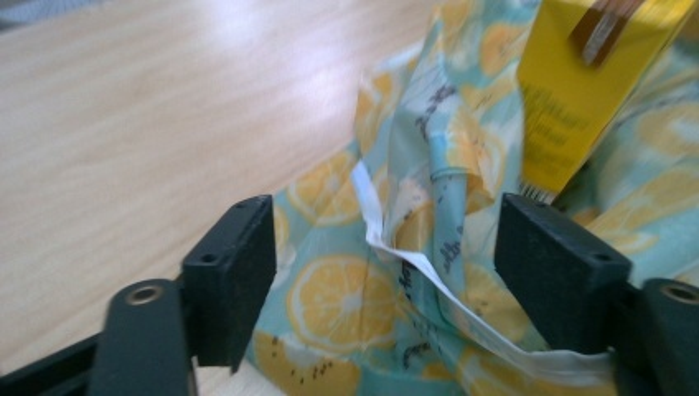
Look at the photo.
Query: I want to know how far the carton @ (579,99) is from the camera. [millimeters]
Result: 140 millimeters
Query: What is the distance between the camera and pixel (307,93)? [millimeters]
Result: 265 millimeters
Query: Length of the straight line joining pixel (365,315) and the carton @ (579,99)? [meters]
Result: 0.123 meters
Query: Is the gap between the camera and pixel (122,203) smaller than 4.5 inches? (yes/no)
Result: no
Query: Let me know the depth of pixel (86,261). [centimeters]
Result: 18.7 centimeters
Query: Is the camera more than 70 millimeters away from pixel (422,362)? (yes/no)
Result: yes
